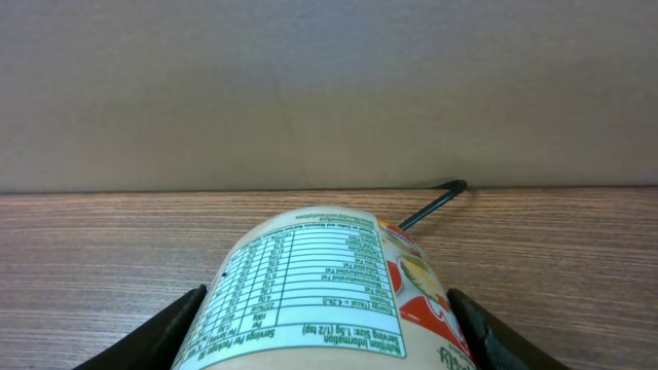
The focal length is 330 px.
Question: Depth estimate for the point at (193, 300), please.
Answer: 0.08 m

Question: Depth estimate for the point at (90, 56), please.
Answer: 0.18 m

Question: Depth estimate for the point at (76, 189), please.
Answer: 0.30 m

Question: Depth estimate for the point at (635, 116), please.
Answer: 0.17 m

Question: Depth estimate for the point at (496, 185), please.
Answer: 0.23 m

